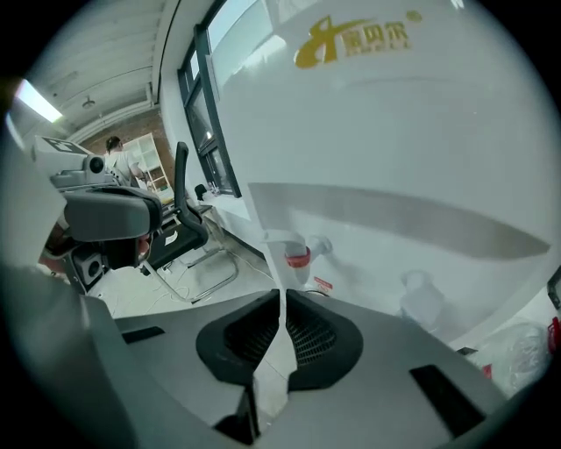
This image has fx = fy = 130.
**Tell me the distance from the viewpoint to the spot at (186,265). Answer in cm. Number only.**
115.1

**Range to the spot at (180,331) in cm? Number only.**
4.1

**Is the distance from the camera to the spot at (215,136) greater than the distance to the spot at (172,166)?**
no

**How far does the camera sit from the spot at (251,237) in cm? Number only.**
109.4

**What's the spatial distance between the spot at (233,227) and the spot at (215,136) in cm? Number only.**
101.3

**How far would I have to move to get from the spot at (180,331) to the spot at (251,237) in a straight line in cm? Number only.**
107.7

